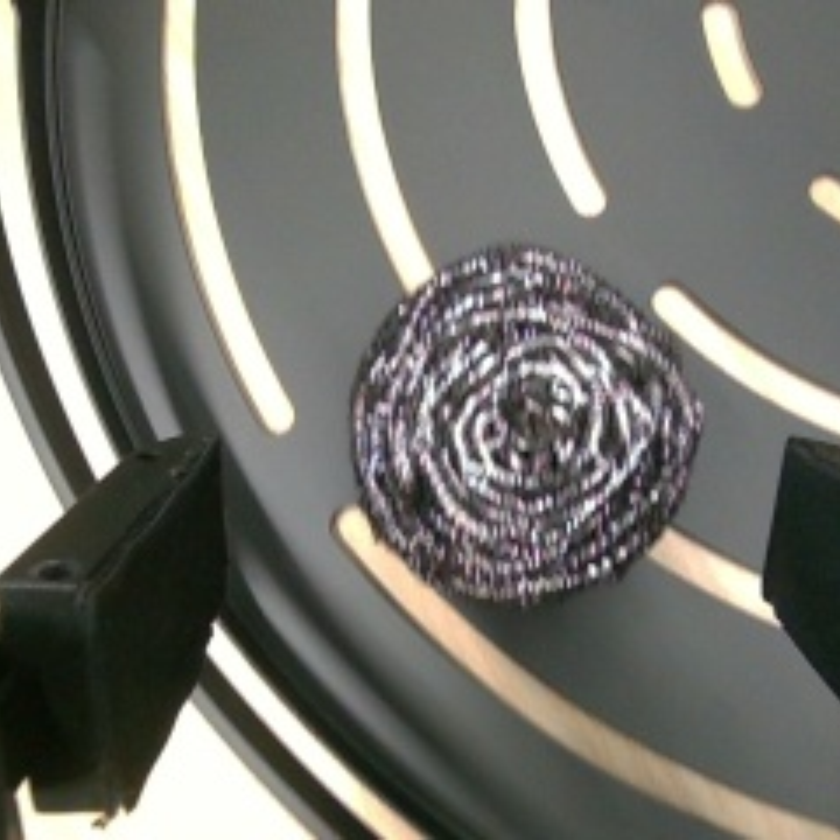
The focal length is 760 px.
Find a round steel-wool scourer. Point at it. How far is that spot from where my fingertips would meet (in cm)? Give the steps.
Where the fingertips would meet: at (482, 464), depth ~ 11.2 cm
Round steel-wool scourer: at (526, 425), depth ~ 11.8 cm
Forward = object depth - fingertip depth = 11.8 - 11.2 = 0.6 cm
Right of the fingertips ~ 0.7 cm
Down from the fingertips ~ -0.6 cm
Distance = sqrt(forward**2 + right**2 + down**2) = sqrt(0.6**2 + 0.7**2 + (-0.6)**2) = 1.1 cm
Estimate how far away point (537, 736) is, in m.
0.151
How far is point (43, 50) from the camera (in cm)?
17.0
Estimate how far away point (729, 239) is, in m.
0.160
